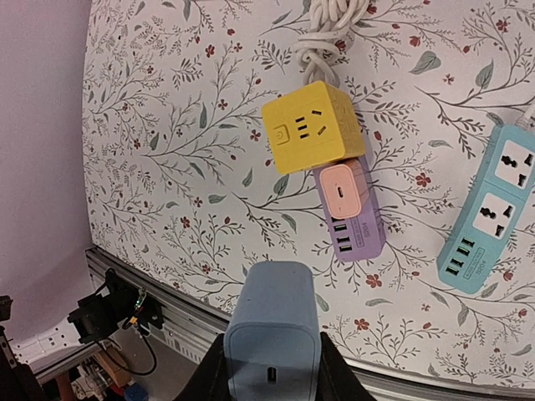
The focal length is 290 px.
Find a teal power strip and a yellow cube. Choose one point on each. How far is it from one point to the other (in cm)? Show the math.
Teal power strip: at (498, 195), depth ≈ 19.2 cm
Yellow cube: at (313, 129), depth ≈ 20.2 cm
Gap in the image plane ≈ 17.3 cm
Depth gap = 20.2 - 19.2 = 1.0 cm
Total distance = √(gap in the image plane² + depth gap²) = √(17.3² + 1.0²) = 17.3 cm
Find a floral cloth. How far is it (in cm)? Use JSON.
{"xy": [190, 200], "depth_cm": 40.6}
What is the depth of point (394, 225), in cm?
27.3
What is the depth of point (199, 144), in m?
0.377
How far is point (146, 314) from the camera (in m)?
0.513
